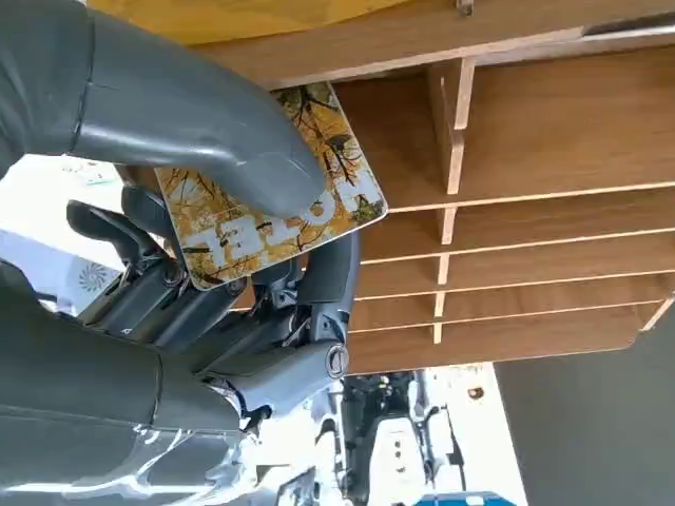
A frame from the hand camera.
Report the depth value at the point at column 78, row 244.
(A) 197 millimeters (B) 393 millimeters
B
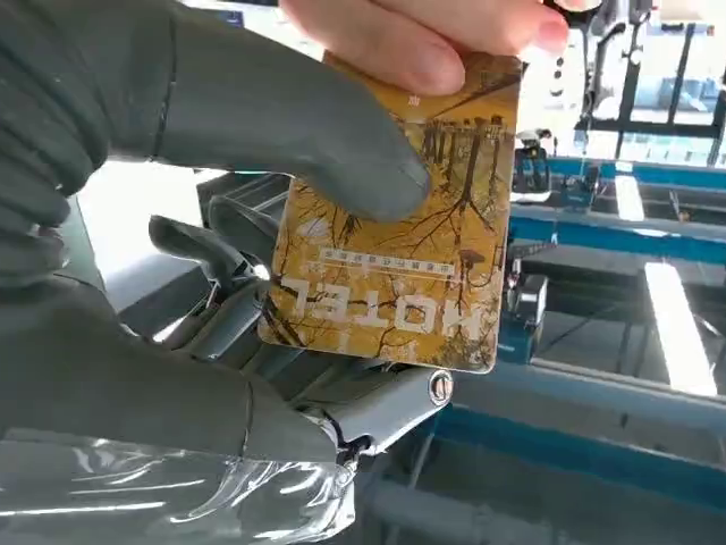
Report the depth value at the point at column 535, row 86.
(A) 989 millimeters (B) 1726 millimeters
B
